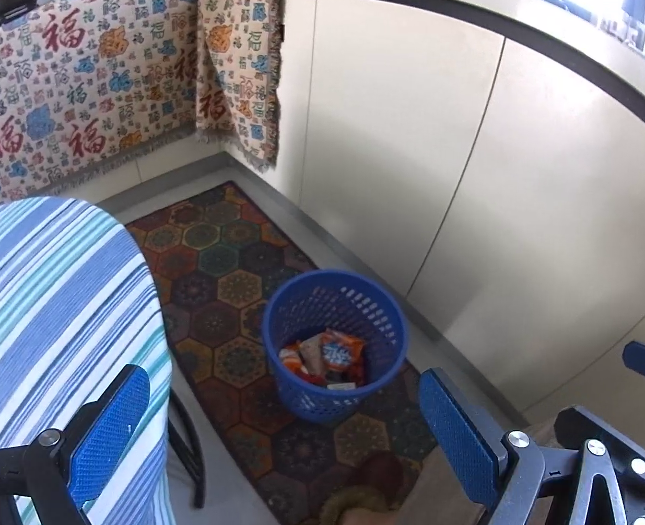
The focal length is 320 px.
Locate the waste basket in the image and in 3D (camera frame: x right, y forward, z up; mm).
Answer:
(334, 343), at (25, 602, -153)

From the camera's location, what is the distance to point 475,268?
0.53 m

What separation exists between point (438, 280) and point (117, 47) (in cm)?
99.1

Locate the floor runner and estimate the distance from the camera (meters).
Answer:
(232, 308), 0.846 meters

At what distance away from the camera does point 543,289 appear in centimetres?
42.0

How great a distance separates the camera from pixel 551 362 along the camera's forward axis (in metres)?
0.43

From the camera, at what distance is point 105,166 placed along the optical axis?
81.5 cm

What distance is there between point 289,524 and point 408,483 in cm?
26.2

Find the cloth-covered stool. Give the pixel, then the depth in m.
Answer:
(8, 349), 0.209 m

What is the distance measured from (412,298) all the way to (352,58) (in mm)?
516

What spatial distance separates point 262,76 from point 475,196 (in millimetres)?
576

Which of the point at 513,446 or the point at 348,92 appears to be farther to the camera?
the point at 348,92

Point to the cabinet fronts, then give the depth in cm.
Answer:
(467,182), 48.1 cm

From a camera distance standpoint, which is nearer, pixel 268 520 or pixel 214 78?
pixel 268 520

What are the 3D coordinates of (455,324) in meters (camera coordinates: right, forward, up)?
(0.275, 0.617, -0.122)

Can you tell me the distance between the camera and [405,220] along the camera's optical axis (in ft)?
2.08

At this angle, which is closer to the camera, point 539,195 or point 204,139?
point 539,195

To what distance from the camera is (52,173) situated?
680 millimetres

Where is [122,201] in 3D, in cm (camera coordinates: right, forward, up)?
(-66.9, 93.5, 21.9)

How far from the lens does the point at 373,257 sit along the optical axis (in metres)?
0.76

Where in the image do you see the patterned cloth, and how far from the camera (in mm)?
(75,104), 619 mm

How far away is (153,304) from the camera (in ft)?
0.94
